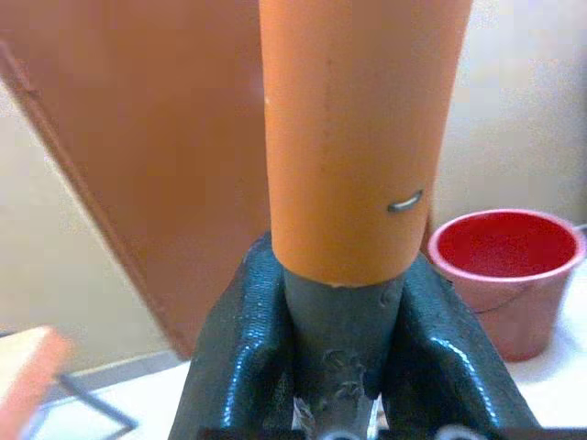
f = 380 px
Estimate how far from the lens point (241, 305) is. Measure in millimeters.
Looks like 62 millimeters.
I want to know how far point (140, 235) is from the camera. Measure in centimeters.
It's roughly 89.9 centimeters from the lens.
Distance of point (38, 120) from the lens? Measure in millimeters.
I'd say 783 millimeters.
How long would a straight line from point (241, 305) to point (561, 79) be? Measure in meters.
roughly 1.060 meters
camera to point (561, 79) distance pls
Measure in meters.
Estimated at 0.851 meters.
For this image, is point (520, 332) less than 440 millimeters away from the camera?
no
